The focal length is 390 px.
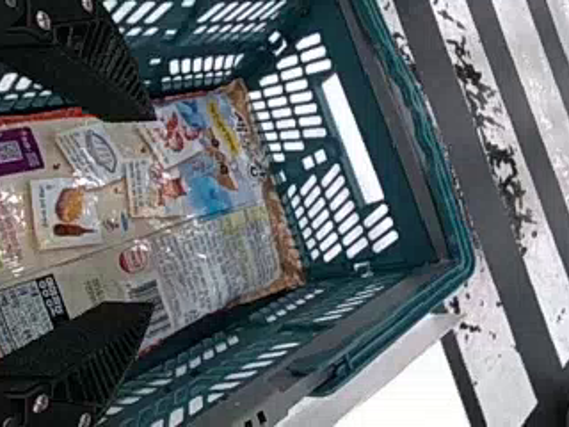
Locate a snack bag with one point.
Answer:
(125, 201)

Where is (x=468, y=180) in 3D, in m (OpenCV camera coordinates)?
(0.898, -0.161, 1.863)

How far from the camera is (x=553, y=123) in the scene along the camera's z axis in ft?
8.361

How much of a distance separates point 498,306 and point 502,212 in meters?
0.493

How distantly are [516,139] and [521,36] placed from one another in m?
0.888

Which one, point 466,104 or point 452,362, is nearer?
point 452,362

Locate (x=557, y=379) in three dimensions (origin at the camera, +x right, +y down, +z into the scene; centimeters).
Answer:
(138.9, 84.7, 193.2)

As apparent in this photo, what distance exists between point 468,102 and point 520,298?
103.6 cm

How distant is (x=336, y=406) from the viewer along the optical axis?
323mm

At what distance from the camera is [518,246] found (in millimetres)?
1986

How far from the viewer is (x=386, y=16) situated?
1772 millimetres

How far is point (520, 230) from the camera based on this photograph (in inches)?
80.03

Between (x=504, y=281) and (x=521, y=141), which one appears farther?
(x=521, y=141)

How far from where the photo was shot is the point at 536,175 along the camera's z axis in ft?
7.421

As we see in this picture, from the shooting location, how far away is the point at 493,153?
2.045 metres

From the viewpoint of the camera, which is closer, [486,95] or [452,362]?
[452,362]

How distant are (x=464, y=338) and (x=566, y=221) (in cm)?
133.0

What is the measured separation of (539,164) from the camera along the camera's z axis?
231.9cm
